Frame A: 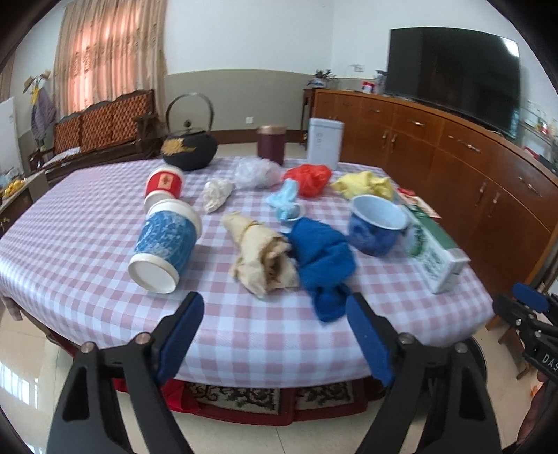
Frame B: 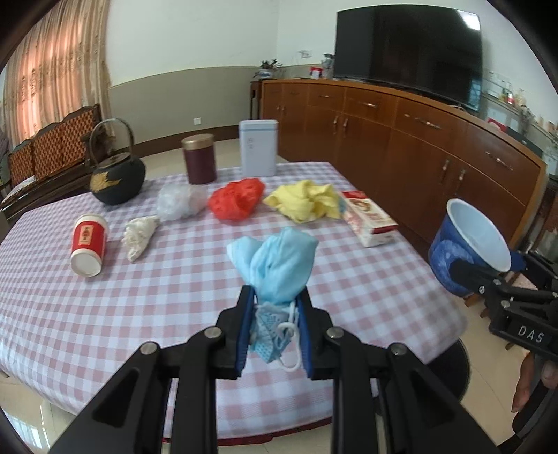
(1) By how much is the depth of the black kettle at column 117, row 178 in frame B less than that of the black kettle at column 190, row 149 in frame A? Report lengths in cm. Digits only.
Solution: 8.3
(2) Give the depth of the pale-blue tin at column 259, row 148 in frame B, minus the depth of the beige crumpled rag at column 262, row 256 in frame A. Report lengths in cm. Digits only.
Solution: 24.0
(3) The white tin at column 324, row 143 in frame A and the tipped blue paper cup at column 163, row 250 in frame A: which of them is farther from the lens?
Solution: white tin
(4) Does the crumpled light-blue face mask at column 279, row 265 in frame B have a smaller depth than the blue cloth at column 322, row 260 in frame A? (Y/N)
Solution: Y.
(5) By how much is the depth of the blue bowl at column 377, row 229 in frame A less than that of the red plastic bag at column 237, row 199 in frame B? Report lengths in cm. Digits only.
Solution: 8.8
